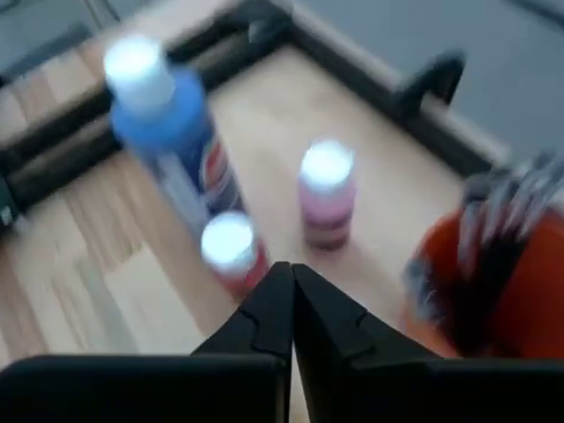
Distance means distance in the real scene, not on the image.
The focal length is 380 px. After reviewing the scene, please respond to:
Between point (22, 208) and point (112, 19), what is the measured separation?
1.107 metres

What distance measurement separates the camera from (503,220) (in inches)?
6.81

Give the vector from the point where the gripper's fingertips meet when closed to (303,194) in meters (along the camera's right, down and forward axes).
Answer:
(0.009, -0.029, 0.108)

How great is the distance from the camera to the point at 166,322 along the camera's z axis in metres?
0.275

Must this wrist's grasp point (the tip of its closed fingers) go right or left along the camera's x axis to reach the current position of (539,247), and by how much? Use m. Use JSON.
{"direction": "right", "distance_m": 0.113}

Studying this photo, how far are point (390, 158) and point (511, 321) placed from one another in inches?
6.24

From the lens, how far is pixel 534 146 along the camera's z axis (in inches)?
51.72

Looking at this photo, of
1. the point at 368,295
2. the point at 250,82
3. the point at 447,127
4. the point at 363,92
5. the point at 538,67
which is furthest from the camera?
the point at 538,67

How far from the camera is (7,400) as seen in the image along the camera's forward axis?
3.4 centimetres

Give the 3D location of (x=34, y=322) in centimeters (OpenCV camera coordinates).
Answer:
(-19.5, 8.7, 28.4)

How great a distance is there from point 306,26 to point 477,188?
28.5cm

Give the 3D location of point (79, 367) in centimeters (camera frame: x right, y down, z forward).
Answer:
(-1.9, 1.4, 3.3)

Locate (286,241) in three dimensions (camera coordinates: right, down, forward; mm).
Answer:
(2, 23, 296)

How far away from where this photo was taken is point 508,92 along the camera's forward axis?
1.428 meters

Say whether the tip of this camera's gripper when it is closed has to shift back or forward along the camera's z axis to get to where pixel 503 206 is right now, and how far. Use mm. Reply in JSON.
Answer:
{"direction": "forward", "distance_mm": 60}

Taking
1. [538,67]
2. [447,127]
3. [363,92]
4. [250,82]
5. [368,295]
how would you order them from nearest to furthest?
[368,295] → [447,127] → [363,92] → [250,82] → [538,67]

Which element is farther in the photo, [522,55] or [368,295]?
[522,55]

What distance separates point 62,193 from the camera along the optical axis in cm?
34.2

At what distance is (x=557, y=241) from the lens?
0.173 meters

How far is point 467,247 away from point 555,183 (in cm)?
4.4

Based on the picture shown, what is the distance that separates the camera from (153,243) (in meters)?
0.307

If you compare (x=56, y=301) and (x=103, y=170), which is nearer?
(x=56, y=301)

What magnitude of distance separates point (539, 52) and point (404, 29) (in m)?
0.506

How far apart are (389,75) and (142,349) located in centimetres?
30.4

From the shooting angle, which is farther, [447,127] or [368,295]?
[447,127]

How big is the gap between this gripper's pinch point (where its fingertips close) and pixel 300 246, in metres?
0.184

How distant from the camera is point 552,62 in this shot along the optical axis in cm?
147.1
